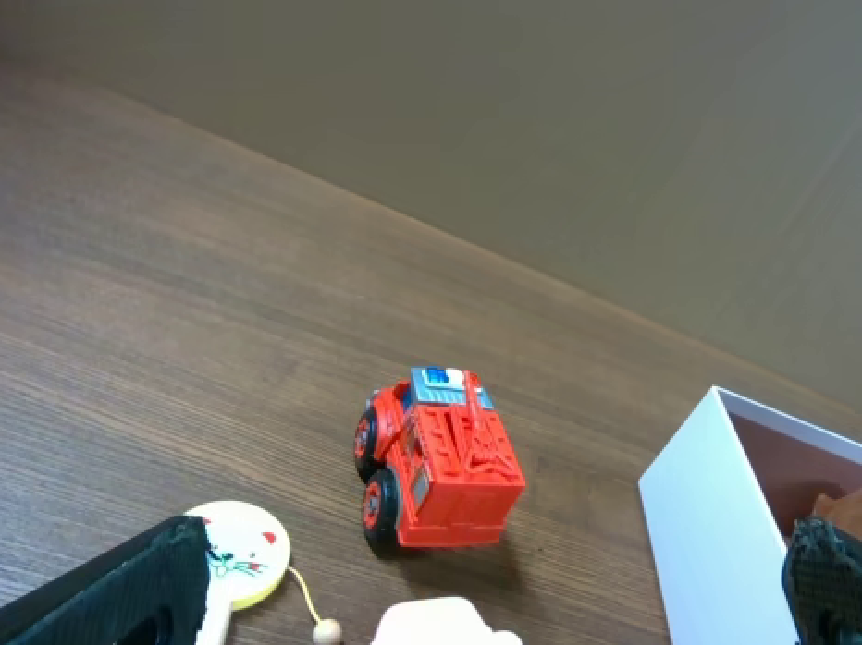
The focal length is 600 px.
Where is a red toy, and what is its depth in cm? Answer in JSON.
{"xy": [435, 459], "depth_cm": 25.7}
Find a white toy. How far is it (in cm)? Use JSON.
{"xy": [431, 631], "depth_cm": 21.9}
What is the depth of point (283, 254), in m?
0.464
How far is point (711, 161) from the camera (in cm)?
56.2
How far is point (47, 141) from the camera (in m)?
0.456
